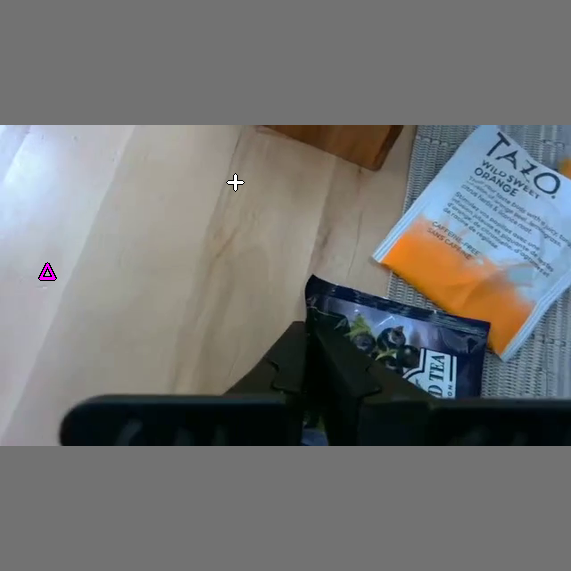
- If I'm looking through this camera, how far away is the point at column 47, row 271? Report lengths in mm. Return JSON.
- {"value_mm": 79}
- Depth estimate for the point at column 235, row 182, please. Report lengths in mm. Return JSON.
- {"value_mm": 82}
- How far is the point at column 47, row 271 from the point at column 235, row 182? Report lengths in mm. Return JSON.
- {"value_mm": 57}
